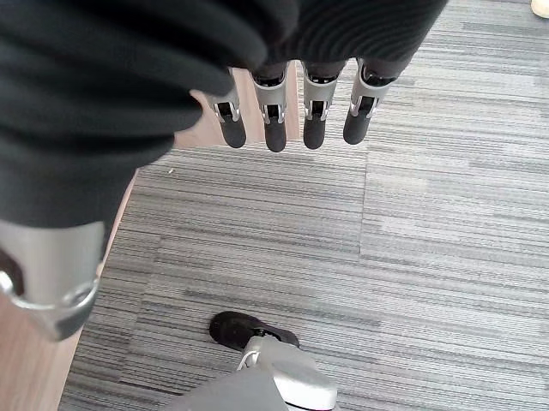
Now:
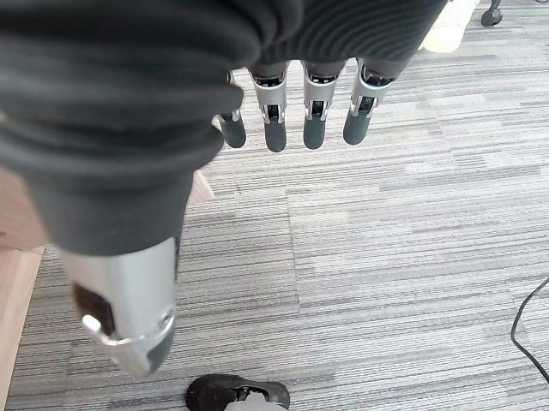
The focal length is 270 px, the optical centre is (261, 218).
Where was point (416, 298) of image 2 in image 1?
[479, 278]
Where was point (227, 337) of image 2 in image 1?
[289, 265]
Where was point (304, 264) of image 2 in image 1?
[371, 220]
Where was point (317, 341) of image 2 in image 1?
[370, 290]
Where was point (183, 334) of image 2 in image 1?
[251, 252]
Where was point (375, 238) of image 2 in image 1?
[451, 212]
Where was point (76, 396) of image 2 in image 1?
[159, 279]
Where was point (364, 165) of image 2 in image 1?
[458, 135]
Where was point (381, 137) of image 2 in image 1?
[485, 109]
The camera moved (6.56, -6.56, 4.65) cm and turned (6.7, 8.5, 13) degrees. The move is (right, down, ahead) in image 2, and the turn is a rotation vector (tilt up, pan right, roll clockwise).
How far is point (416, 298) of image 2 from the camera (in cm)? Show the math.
In image 1: (479, 278)
Lens distortion: small
With the camera's turn undone = (479, 278) rotated by (-6.7, -8.5, -13) degrees = (434, 261)
Shift in y = 261 − 298 = -37 px
Pixels from centre = 261 − 218 = 43 px
Depth = (focal length × move down − pixels from centre × move ahead) ÷ shift = (270 × (-6.56) − 43 × 4.65) ÷ (-37) = (-1771.2 − 199.95) ÷ (-37) = -1971.15 ÷ (-37) = 53.3 cm
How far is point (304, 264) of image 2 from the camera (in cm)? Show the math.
In image 1: (371, 220)
Lens distortion: small
With the camera's turn undone = (371, 220) rotated by (-6.7, -8.5, -13) degrees = (328, 231)
Shift in y = 231 − 264 = -33 px
Pixels from centre = 231 − 218 = 13 px
Depth = (focal length × move down − pixels from centre × move ahead) ÷ shift = (270 × (-6.56) − 13 × 4.65) ÷ (-33) = (-1771.2 − 60.45) ÷ (-33) = -1831.65 ÷ (-33) = 55.5 cm
